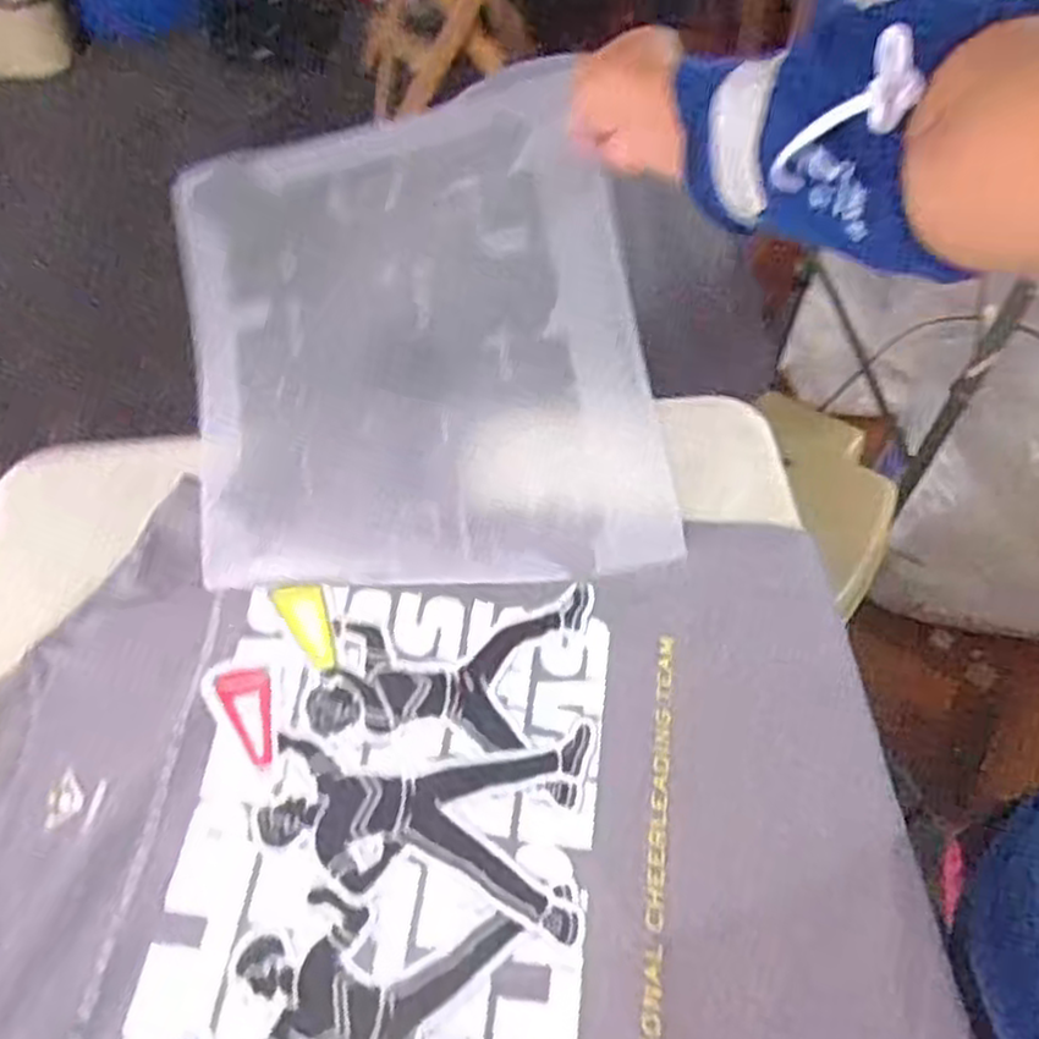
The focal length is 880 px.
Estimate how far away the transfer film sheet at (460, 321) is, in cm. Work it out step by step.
Edge pixels: (510, 65), (506, 583)
True size: about 36.9 cm
Size in pixels = sqrt((510 - 506)^2 + (583 - 65)^2) = 518 px
Depth = focal length * true size / size in pixels = 880 * 36.9 / 518 = 62.7 cm
